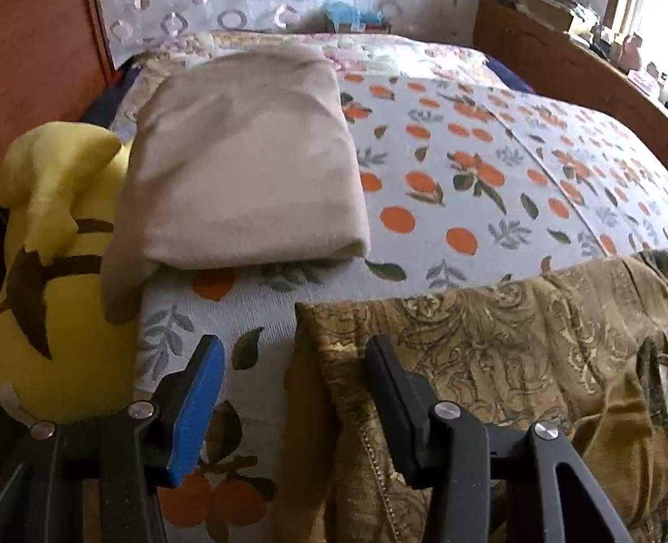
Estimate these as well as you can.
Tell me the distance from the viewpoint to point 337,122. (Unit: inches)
It's roughly 7.6 inches from the lens.
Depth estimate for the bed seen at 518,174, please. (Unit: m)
The camera is 0.228 meters from the bed seen at 518,174.
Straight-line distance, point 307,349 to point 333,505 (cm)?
They're about 5.8 centimeters apart.
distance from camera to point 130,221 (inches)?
It's 5.8 inches away.
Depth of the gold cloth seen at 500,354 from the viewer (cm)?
Estimated at 13.5 centimeters.
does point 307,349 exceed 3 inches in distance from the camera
Yep
